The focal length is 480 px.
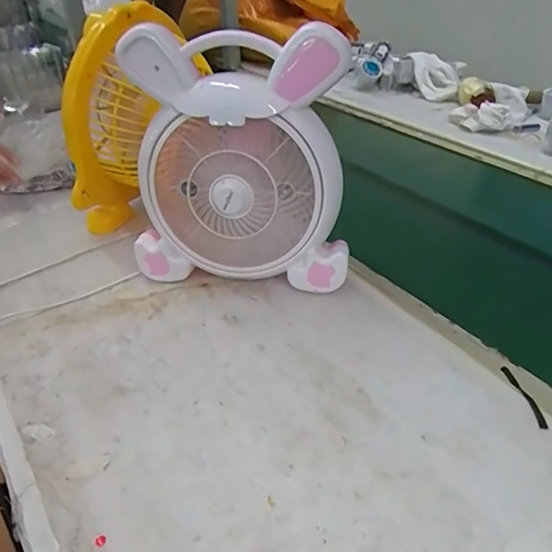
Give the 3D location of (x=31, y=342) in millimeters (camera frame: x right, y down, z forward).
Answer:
(-251, 68, 487)

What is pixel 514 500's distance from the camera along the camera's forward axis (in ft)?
1.161

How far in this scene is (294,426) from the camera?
1.367ft

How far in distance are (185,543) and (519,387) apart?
325mm

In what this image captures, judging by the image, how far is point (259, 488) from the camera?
36.5 cm

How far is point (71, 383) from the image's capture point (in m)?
0.449

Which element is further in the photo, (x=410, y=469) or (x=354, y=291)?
(x=354, y=291)

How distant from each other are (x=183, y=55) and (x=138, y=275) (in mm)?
262

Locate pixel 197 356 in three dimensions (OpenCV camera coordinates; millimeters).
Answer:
(-79, 81, 479)

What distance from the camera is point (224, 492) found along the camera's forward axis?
36.3 centimetres

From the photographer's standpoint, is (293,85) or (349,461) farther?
(293,85)

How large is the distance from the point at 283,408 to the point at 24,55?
1.129 m

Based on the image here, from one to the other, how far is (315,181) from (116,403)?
0.288 metres

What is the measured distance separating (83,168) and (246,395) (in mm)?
385

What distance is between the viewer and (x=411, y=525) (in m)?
0.344

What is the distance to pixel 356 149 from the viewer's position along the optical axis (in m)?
0.972

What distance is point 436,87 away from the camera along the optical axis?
4.048 feet

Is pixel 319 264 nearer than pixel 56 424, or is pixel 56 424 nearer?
pixel 56 424

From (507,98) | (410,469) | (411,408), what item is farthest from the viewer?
(507,98)

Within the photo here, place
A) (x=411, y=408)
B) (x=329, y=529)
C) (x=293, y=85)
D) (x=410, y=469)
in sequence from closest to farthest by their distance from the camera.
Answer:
(x=329, y=529)
(x=410, y=469)
(x=411, y=408)
(x=293, y=85)

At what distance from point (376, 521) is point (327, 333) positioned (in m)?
0.200

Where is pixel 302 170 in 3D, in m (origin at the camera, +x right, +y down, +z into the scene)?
(0.027, -0.109, 0.488)

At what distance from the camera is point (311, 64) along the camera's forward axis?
45.9 cm
